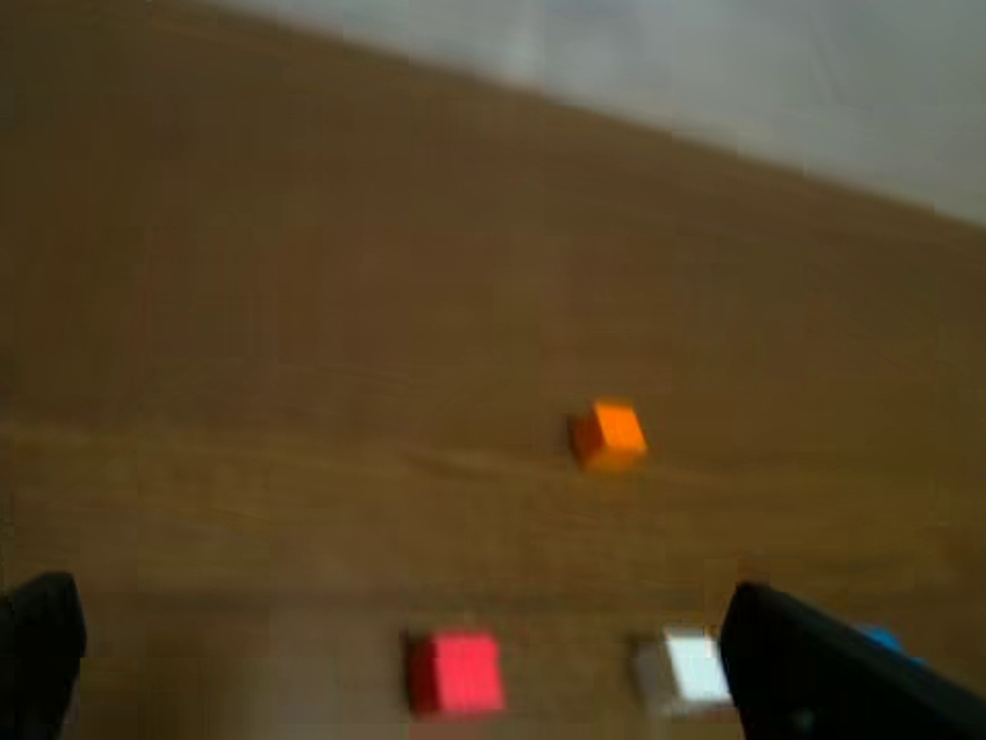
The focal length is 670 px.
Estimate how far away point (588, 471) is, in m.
0.362
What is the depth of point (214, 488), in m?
0.286
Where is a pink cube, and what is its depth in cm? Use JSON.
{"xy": [454, 673], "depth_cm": 25.7}
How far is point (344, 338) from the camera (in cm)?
35.8
